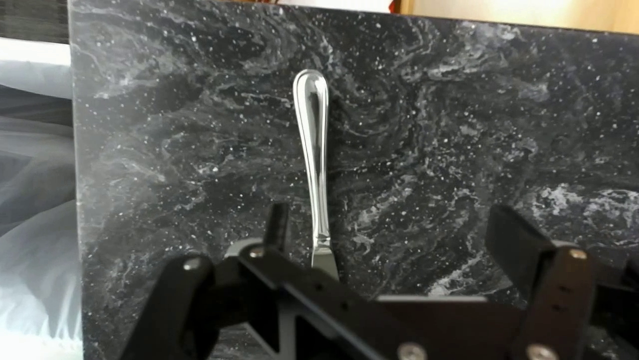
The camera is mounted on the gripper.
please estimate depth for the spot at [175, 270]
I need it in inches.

The spot at [175, 270] appears at a camera distance of 4in.

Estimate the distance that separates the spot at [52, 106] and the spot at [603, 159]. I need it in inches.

The spot at [603, 159] lies at a distance from the spot at [52, 106] of about 35in.

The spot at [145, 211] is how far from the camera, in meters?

The spot at [145, 211] sits 0.25m from the camera.

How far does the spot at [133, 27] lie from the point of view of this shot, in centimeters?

In camera coordinates, the spot at [133, 27] has a depth of 23cm.

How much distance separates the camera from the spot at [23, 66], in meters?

Measured from the camera, the spot at [23, 66] is 0.40m away.

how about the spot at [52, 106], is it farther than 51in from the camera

No

